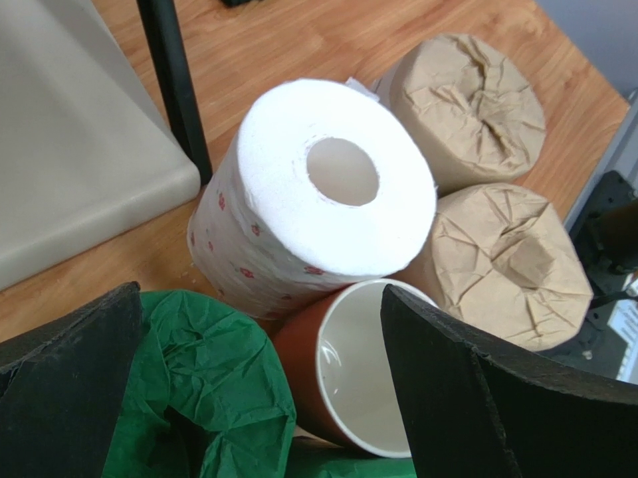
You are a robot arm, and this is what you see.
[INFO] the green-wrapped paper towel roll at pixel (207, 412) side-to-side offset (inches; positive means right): -0.7
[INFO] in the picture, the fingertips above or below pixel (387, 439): above
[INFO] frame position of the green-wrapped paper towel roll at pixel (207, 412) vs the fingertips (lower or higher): lower
